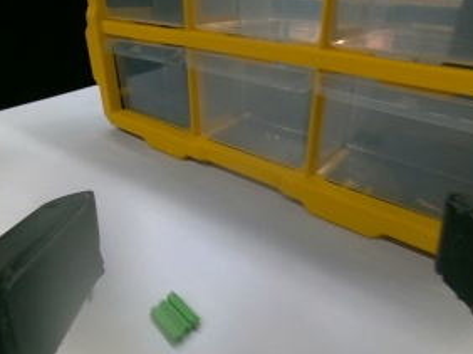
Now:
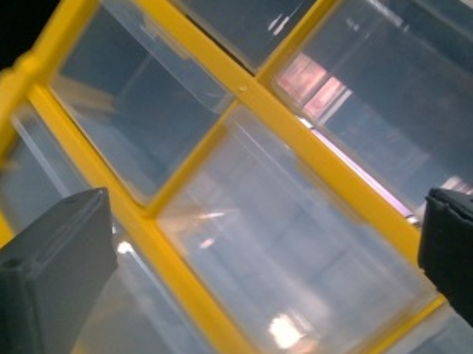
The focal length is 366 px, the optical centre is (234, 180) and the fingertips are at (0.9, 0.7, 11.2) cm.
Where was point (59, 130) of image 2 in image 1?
[146, 33]
